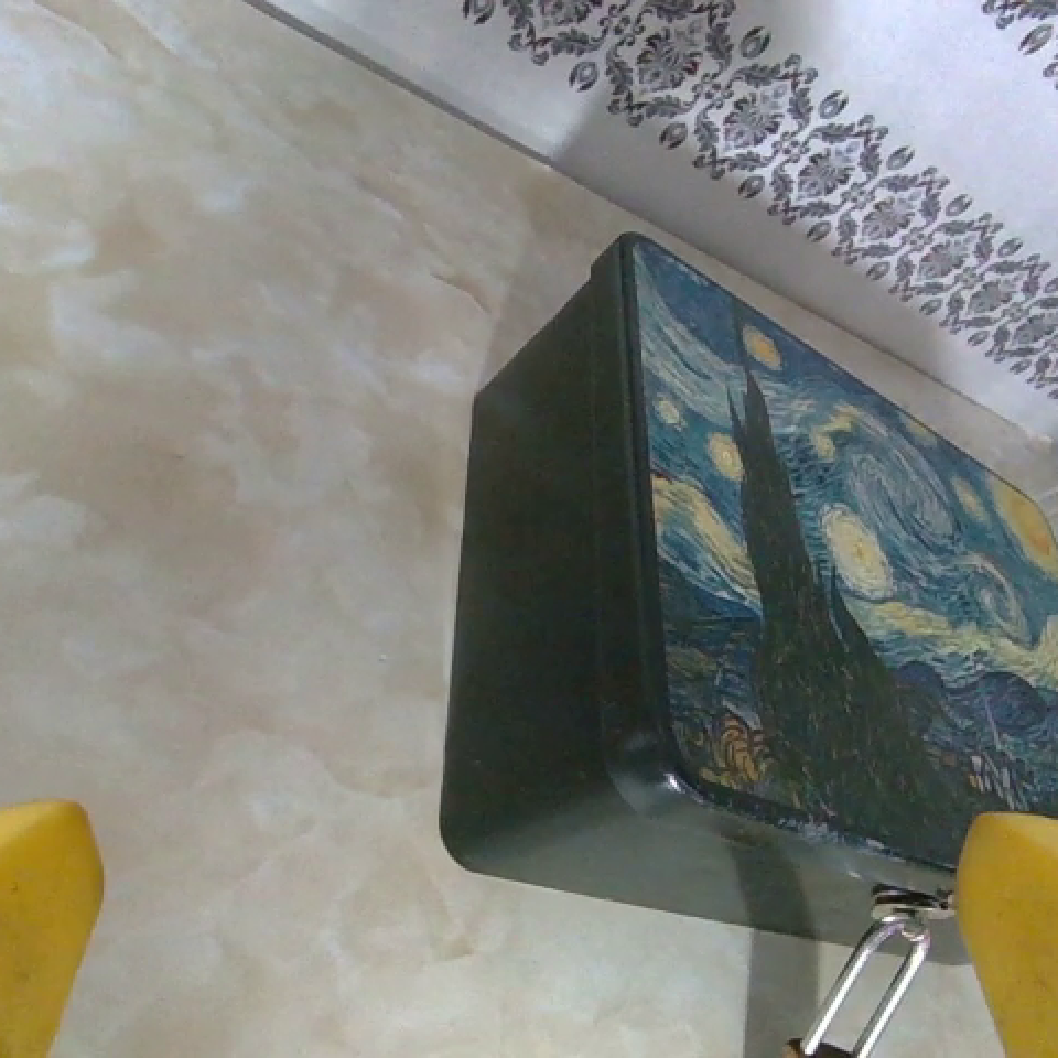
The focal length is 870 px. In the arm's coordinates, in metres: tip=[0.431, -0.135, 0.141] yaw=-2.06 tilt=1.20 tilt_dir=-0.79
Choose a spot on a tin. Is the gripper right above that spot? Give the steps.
Tin: pixel (825, 642)
Spot straight below the gripper: (151, 999)
Error right in the picture ≈ 0.121 m
Error up in the picture ≈ 0.084 m
Picture right, in the arm's axes = (cos(yaw), sin(yaw)) = (cos(-2.06), sin(-2.06)) = (-0.470, -0.883)
Picture up, in the arm's axes = (-sin(yaw), cos(yaw)) = (0.883, -0.470)
Move = error right * picture right + error up * picture up = 0.121 * (-0.470, -0.883) + 0.084 * (0.883, -0.470) = (0.017, -0.146) m
New position = tip + move = (0.431, -0.135) + (0.017, -0.146) = (0.448, -0.281) m
Length of the move = sqrt(0.017^2 + (-0.146)^2) = 0.147 m
Lined up (within 0.02 m)? 0.147 >= 0.02, so no
